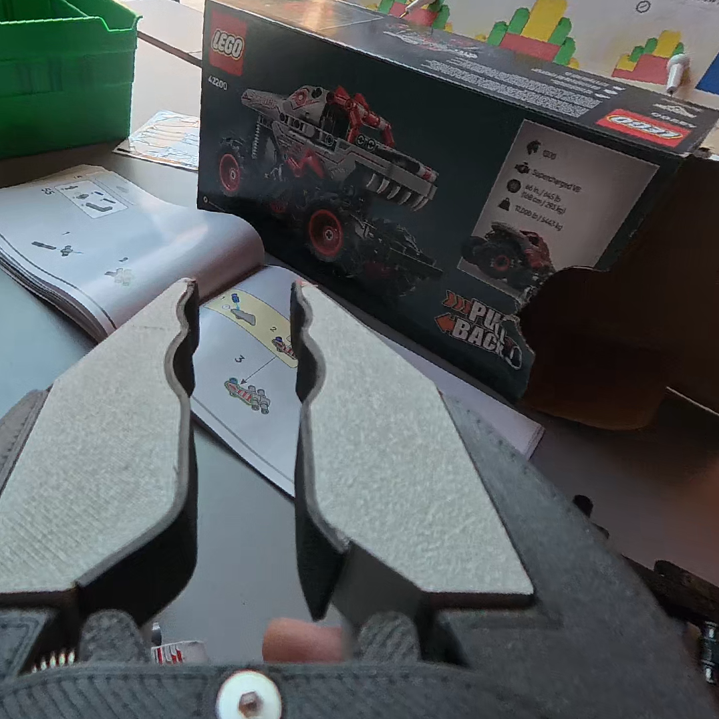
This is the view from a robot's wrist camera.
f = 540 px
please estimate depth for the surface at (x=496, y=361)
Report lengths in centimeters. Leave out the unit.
31.1

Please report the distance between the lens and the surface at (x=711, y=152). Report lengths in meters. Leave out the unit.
0.232

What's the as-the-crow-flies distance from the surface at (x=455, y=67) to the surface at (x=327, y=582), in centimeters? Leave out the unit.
26.4

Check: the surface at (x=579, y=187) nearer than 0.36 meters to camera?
Yes.

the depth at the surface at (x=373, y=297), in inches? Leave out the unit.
13.4

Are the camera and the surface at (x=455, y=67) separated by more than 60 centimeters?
No.

